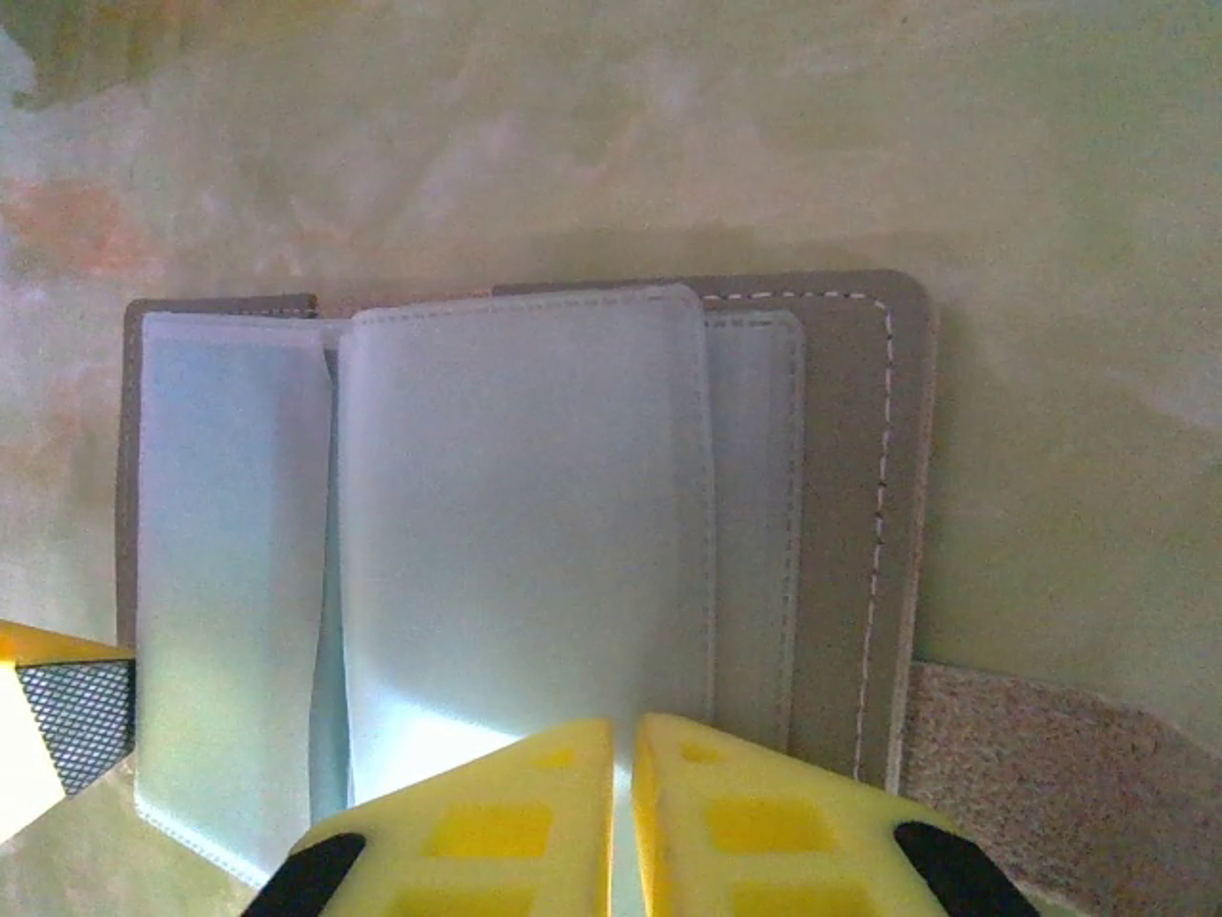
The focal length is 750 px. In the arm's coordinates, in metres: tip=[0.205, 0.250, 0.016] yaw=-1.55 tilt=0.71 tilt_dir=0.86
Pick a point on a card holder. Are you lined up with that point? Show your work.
Card holder: pixel (841, 518)
Spot straight below the gripper: (654, 736)
Offset right in the picture ≈ 0.027 m
Offset up in the picture ≈ 0.029 m
Picture right, in the arm's axes = (cos(yaw), sin(yaw)) = (cos(-1.55), sin(-1.55)) = (0.021, -1.000)
Picture up, in the arm's axes = (-sin(yaw), cos(yaw)) = (1.000, 0.021)
Move = offset right * picture right + offset up * picture up = 0.027 * (0.021, -1.000) + 0.029 * (1.000, 0.021) = (0.030, -0.026) m
Goal = tip + move = (0.205, 0.250) + (0.030, -0.026) = (0.235, 0.224) m
Distance to move = sqrt(0.030^2 + (-0.026)^2) = 0.040 m
Lined up (within 0.02 m)? 0.040 >= 0.02, so no
